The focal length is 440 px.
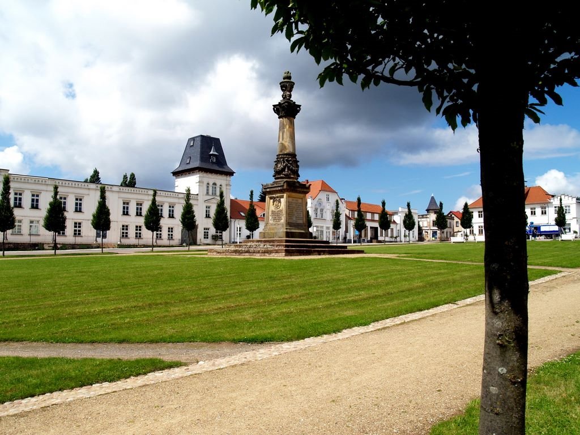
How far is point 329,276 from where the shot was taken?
1703 centimetres

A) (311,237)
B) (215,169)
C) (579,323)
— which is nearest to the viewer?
(579,323)

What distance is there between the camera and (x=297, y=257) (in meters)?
23.4

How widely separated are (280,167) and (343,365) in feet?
68.5

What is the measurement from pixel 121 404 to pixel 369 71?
482cm

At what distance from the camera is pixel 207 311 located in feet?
37.6

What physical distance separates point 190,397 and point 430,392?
3.07m

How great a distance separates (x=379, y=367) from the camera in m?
6.78

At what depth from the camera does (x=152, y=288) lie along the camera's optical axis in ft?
48.5

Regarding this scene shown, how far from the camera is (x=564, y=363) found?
21.7ft

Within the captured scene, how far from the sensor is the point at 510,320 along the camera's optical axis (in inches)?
109

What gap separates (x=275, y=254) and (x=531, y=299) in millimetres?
13833

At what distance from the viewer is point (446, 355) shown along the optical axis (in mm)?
7367

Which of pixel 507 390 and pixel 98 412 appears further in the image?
pixel 98 412

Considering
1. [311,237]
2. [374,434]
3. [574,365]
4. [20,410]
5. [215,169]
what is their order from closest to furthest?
[374,434] < [20,410] < [574,365] < [311,237] < [215,169]

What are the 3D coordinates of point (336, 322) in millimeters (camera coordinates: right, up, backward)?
(1055, -2389, -10109)

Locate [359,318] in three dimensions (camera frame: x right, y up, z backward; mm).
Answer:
(1658, -2403, -10570)

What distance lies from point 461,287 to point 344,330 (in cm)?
733

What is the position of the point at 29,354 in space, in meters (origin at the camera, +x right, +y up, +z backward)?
(-4.80, -2.53, -8.15)

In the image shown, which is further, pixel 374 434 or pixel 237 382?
pixel 237 382

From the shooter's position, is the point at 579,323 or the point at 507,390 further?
the point at 579,323

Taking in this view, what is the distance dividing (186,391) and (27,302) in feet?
30.6

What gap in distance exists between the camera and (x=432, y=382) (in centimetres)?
604
